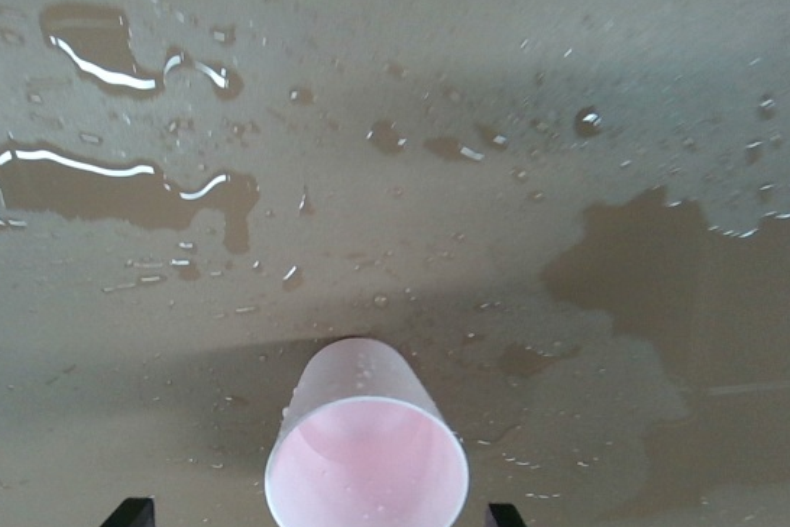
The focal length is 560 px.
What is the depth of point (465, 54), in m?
0.24
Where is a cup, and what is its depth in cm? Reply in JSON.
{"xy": [366, 417], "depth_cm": 29.6}
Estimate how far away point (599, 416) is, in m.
0.30
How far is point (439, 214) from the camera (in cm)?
26.2
